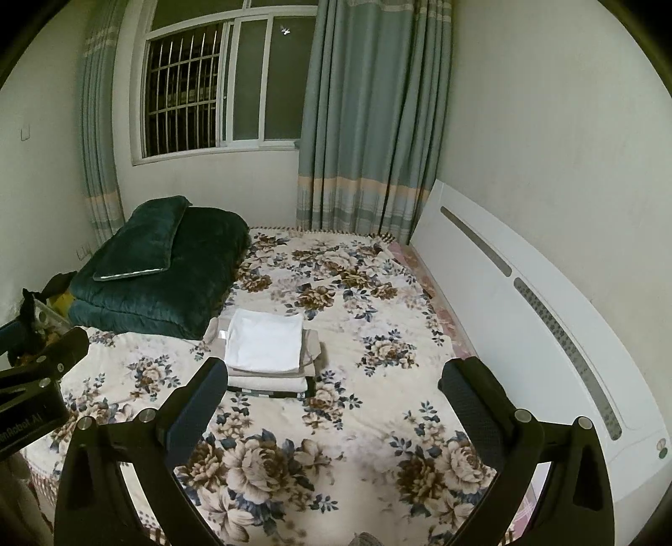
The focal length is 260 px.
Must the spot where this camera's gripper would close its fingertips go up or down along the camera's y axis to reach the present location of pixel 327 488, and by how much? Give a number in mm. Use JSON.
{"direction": "down", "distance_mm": 474}

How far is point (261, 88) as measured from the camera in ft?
4.225

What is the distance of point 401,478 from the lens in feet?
1.707

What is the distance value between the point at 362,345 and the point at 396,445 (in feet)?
1.244

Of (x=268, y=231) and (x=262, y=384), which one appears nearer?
(x=262, y=384)

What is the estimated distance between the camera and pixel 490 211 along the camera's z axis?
104.8cm

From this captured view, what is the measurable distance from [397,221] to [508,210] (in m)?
0.901

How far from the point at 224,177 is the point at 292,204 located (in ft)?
1.732

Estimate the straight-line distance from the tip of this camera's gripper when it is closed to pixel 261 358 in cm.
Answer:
59.1

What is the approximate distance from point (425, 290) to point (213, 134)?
1801mm

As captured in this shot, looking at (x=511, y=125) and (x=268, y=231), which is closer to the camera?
(x=511, y=125)

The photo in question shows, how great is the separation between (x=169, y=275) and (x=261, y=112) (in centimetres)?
126.4

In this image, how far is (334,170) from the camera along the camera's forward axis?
60.59 inches

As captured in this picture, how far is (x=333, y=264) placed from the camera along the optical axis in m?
1.294

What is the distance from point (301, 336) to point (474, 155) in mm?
1268

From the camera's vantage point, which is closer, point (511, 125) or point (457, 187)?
point (511, 125)

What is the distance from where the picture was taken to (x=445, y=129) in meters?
1.390

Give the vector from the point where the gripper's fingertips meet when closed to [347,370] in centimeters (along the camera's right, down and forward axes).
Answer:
(2.3, 24.4, 67.0)

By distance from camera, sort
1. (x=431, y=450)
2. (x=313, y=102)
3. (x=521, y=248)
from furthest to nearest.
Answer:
(x=313, y=102), (x=521, y=248), (x=431, y=450)

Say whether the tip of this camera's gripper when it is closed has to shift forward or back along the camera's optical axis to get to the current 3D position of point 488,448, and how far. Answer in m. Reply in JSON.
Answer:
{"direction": "back", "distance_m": 0.061}

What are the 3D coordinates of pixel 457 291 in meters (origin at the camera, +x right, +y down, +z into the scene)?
(0.587, 0.036, 1.183)

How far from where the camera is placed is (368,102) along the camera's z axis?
50.22 inches

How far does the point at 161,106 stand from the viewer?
126.5 cm

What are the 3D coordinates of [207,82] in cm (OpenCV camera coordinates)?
(-98.3, -148.9, 125.8)

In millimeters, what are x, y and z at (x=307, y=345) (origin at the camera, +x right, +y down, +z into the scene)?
(-97, 182, 740)

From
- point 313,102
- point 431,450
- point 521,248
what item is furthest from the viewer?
point 313,102

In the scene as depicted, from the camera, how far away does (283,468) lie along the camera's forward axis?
519mm
